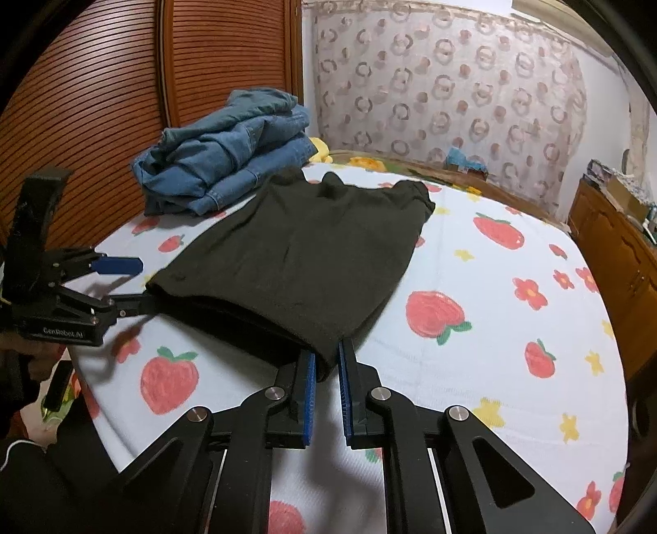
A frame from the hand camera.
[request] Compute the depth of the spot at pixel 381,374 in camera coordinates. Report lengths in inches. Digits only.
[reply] 5.4
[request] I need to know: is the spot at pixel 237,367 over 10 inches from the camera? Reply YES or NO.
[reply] NO.
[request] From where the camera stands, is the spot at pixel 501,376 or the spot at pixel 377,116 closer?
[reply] spot at pixel 501,376
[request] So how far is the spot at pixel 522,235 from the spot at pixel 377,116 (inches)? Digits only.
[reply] 72.2
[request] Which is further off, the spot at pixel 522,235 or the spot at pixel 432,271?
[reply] spot at pixel 522,235
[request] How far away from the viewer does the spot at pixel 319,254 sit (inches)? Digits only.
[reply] 8.3
